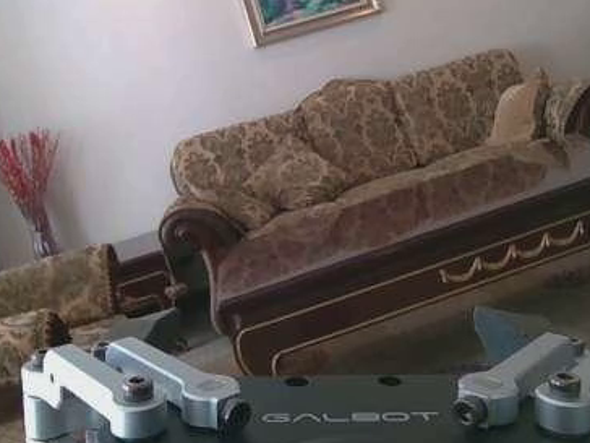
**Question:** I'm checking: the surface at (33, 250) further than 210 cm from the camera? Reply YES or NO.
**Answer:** YES.

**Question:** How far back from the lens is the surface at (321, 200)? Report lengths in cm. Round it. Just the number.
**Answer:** 321

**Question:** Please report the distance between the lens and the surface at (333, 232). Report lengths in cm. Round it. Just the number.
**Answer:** 214

